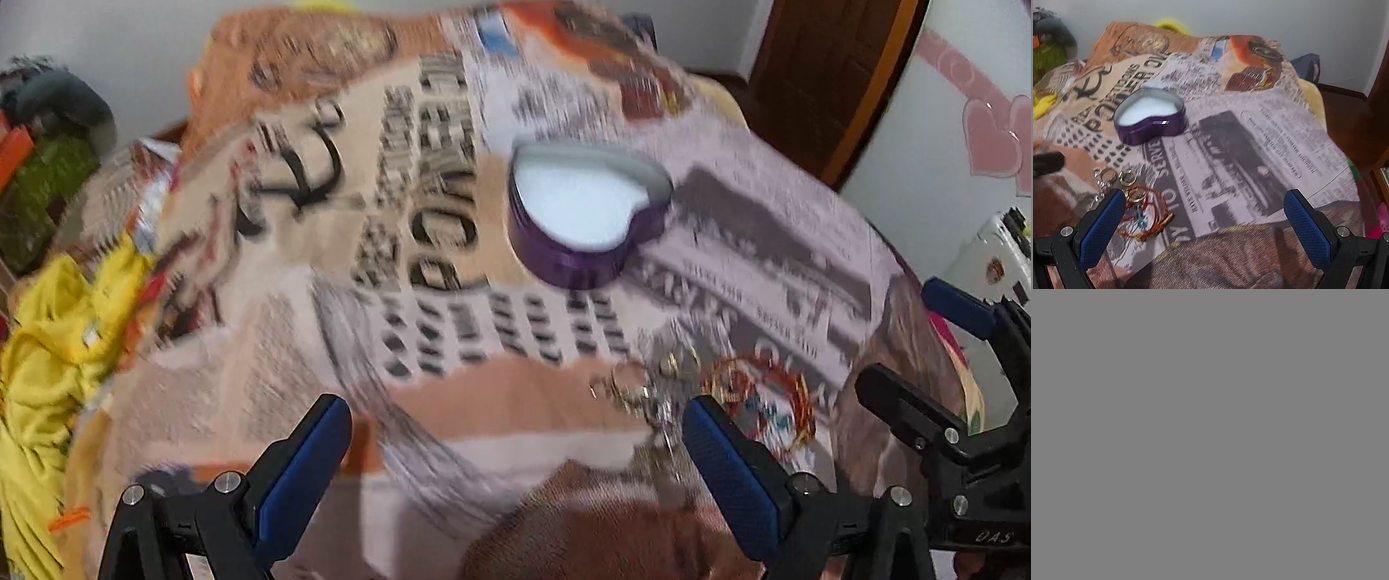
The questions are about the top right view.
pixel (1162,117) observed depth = 228 mm.
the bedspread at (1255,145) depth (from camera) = 229 mm.
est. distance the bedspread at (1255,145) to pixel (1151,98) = 171 mm.
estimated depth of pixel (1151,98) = 278 mm.
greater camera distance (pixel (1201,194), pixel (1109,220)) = Pixel (1201,194).
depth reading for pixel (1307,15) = 1063 mm.
